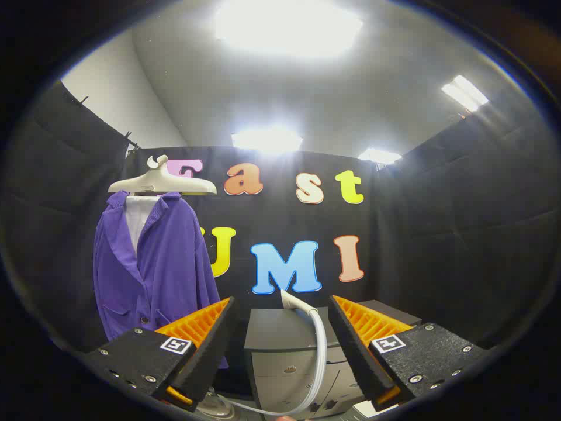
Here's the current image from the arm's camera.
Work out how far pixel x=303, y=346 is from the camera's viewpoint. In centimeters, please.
It's about 35 centimeters away.
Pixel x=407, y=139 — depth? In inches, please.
I'd say 110 inches.
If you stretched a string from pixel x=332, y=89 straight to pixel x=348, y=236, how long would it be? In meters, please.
Around 2.37 meters, point to point.
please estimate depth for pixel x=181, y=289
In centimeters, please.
38 centimeters.
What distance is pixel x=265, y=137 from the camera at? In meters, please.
Around 3.11 meters.
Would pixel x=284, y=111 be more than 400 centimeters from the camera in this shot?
No.
